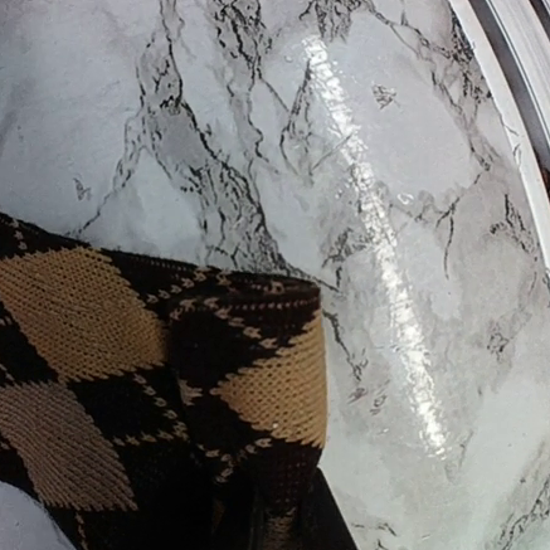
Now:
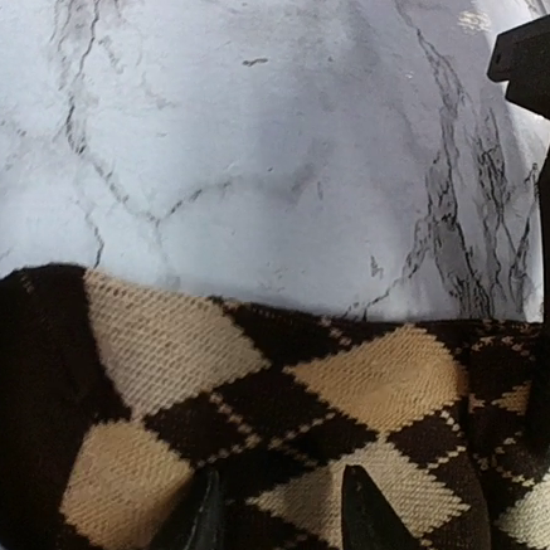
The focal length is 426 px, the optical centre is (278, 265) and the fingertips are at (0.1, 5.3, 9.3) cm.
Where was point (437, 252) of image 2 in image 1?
[156, 146]
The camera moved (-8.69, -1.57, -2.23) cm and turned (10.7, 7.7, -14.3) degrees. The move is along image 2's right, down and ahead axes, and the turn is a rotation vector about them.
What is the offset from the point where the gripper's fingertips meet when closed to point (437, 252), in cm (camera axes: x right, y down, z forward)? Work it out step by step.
In image 1: (156, 146)
Lens distortion: small
Corrected for the turn = (156, 146) rotated by (-10.7, -7.7, 14.3) degrees = (122, 191)
Parallax in x = 122 - 437 = -315 px
Pixels from centre = 122 - 278 = -156 px
Depth = (focal length * move right - pixels from centre * move ahead) / parallax = (426 * (-8.69) - (-156) * (-2.23)) / (-315) = (-3701.94 - 347.88) / (-315) = -4049.82 / (-315) = 12.9 cm
Right of the camera ~ 5.0 cm
Down from the camera ~ -0.4 cm
Offset = (right, down, depth) - fingertips = (5.0, -0.4, 12.9) - (0.1, 5.3, 9.3) = (4.9, -5.7, 3.6) cm
Between the fingers? no
